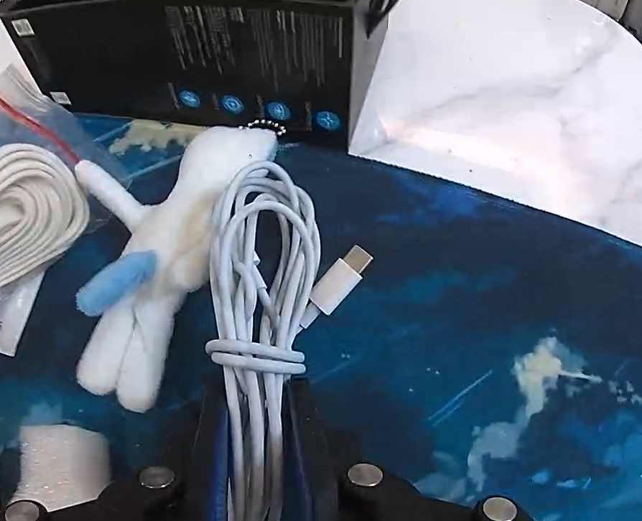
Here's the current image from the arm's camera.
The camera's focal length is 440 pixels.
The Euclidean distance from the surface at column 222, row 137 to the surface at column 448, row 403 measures 12.4 cm.
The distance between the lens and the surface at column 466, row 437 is 12.2 cm.
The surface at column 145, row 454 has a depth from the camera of 11.7 cm.
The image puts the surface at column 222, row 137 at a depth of 16.2 cm.
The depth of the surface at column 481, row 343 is 13.7 cm.
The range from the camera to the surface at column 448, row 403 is 12.8 cm.
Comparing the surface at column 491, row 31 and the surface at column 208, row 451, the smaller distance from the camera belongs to the surface at column 208, row 451.
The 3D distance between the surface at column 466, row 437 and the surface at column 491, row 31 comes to 24.0 cm.
